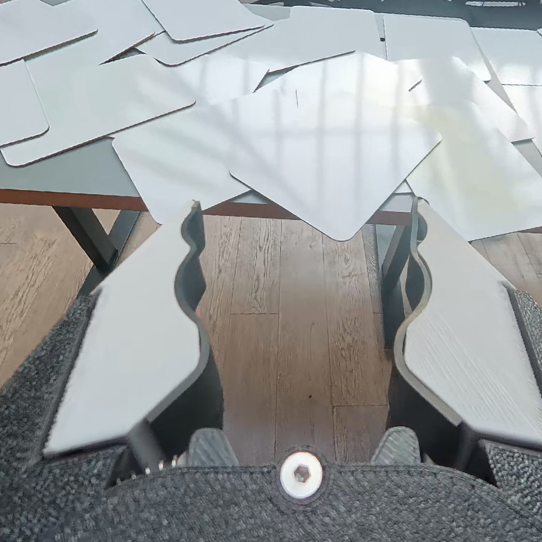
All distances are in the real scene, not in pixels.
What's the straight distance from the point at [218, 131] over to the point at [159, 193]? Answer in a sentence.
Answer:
The vector from the point at [218, 131] to the point at [159, 193] has a length of 16.5 cm.
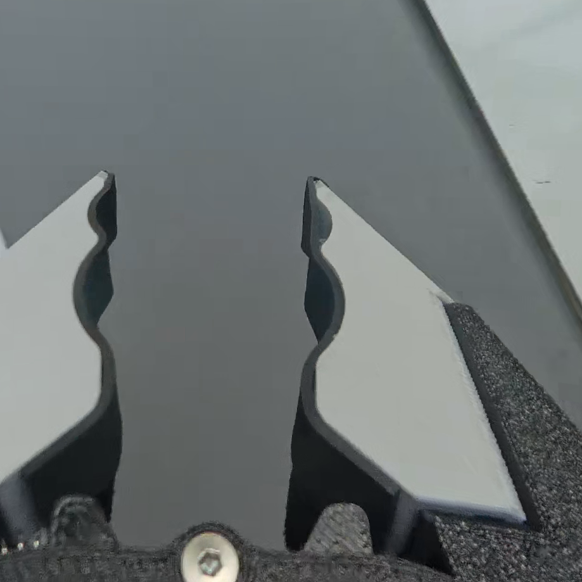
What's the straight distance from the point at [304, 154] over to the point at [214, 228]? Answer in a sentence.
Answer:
The vector from the point at [304, 154] to the point at [214, 228] has a length of 5.4 cm.
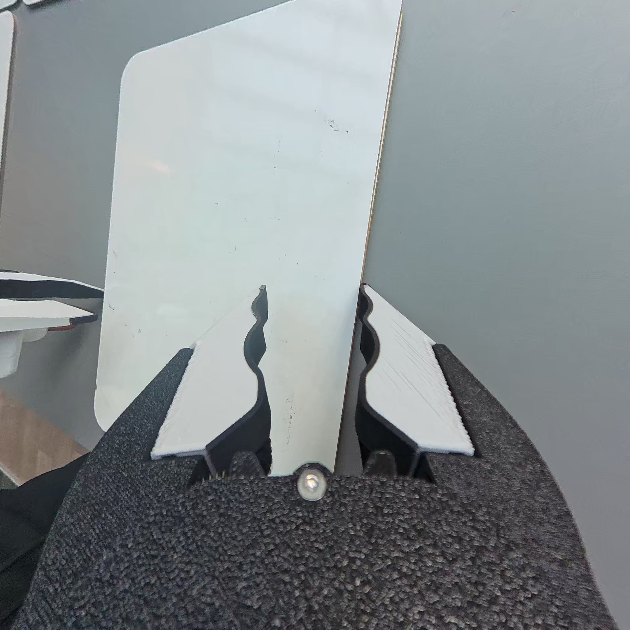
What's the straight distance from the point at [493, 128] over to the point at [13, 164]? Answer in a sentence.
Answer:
The vector from the point at [493, 128] to the point at [13, 164] has a length of 47.0 cm.
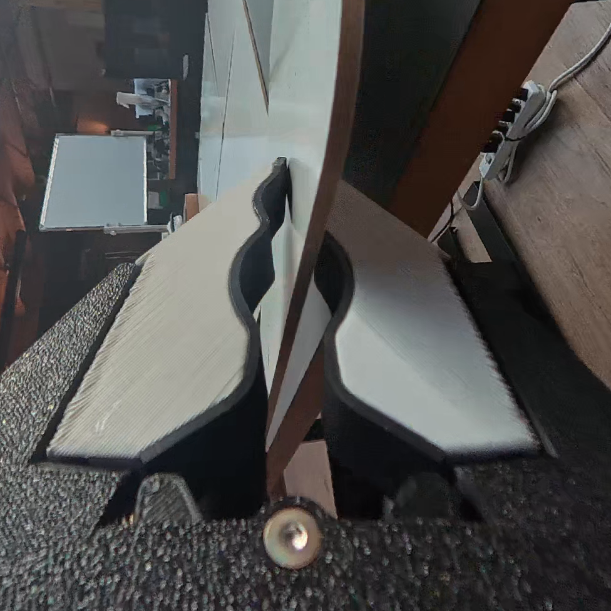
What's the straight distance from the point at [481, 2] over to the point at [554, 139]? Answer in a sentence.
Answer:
The vector from the point at [481, 2] to the point at [554, 139] has a length of 106.0 cm.
